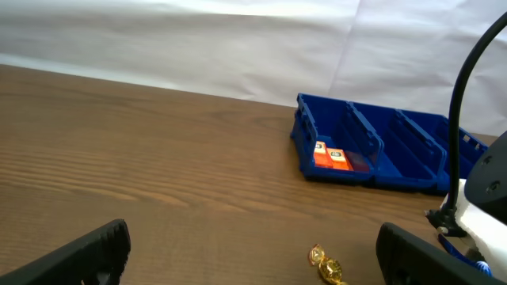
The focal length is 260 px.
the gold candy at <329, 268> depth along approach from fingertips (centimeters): 11.1
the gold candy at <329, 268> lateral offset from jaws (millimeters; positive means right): 77
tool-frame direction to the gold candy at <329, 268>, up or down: down
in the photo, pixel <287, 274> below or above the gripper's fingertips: below
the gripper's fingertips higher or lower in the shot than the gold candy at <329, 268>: higher
